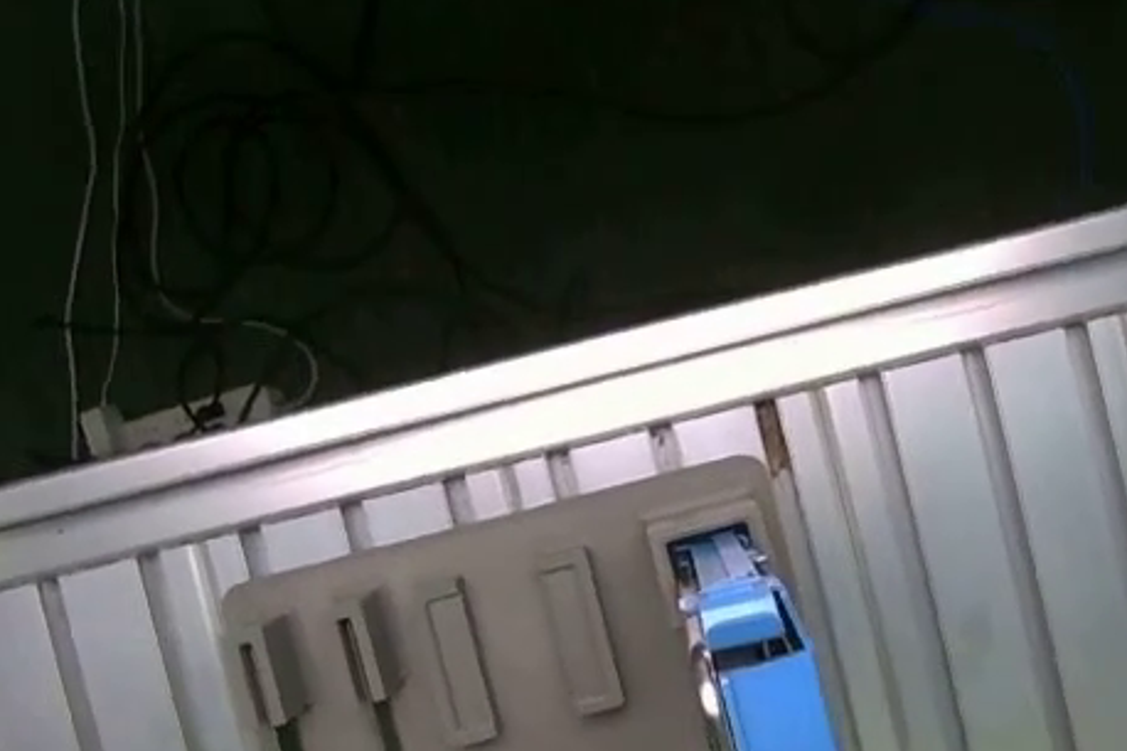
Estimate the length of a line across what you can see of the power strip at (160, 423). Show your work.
Physical span: about 23.3 cm
Edge pixels: (85, 434), (280, 408)
Span in pixels = sqrt((280 - 85)^2 + (434 - 408)^2) = 197 px
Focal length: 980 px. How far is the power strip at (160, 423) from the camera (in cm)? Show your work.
Distance from the camera = focal length * physical span / span in pixels = 980 * 23.3 / 197 = 115.9 cm
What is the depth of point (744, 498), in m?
0.335
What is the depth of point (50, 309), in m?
1.204
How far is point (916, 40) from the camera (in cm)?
118.5
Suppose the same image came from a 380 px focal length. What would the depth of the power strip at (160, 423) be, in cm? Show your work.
Distance from the camera = focal length * physical span / span in pixels = 380 * 23.3 / 197 = 44.9 cm
